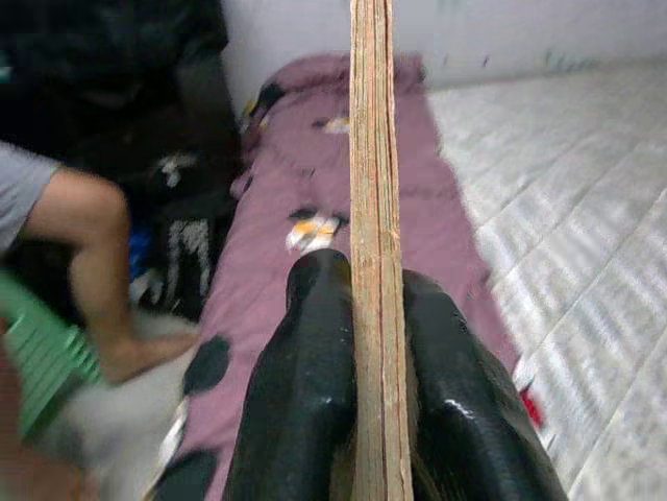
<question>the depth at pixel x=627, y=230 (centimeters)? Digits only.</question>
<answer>64.8</answer>
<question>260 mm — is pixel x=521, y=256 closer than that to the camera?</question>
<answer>no</answer>
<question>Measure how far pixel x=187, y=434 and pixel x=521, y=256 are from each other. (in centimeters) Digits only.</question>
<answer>51.3</answer>
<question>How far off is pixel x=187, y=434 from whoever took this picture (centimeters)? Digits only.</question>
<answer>46.2</answer>
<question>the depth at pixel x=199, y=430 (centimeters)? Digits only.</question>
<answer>45.8</answer>
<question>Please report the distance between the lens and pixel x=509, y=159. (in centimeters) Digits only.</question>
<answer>87.8</answer>
